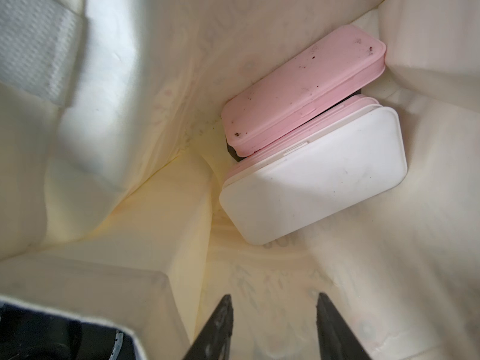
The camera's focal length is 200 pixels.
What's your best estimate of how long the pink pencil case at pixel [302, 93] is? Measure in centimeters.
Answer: 19.3 cm
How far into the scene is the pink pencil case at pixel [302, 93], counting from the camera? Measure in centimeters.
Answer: 22.5 cm
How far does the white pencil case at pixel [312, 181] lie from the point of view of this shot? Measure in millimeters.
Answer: 219 mm
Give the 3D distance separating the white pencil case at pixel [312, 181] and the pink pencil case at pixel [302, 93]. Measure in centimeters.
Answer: 9.2 cm
